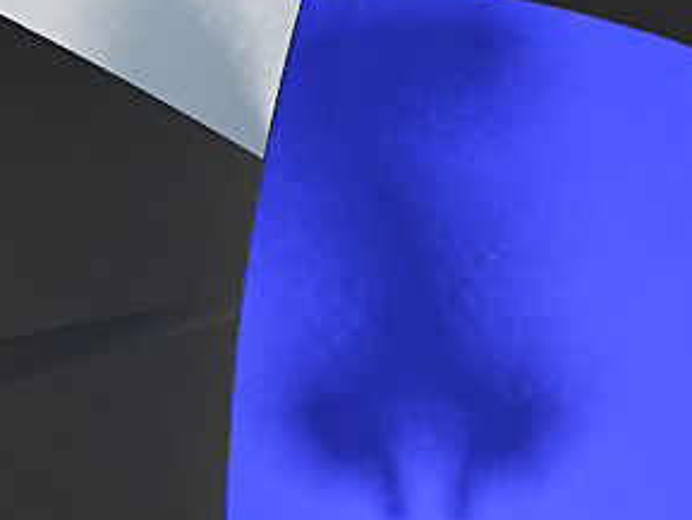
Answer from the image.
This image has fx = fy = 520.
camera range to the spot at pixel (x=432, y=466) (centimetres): 16
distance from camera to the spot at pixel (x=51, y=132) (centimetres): 29
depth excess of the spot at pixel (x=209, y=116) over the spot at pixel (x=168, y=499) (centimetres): 32
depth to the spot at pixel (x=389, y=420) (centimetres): 16
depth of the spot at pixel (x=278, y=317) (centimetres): 17
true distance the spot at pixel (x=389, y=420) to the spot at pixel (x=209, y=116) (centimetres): 76
